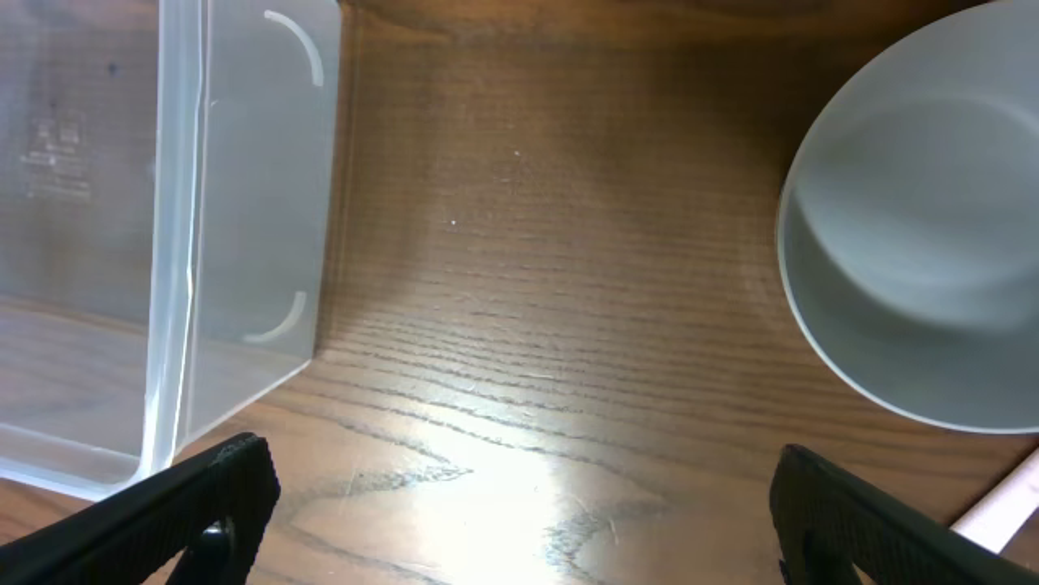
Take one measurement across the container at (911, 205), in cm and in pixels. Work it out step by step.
Actual size ≈ 11.5 cm
Edge pixels: (908, 38), (908, 415)
Size in pixels = 415 − 38 = 377 px
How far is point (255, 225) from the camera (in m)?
0.236
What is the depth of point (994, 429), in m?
0.155
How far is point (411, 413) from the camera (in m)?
0.238
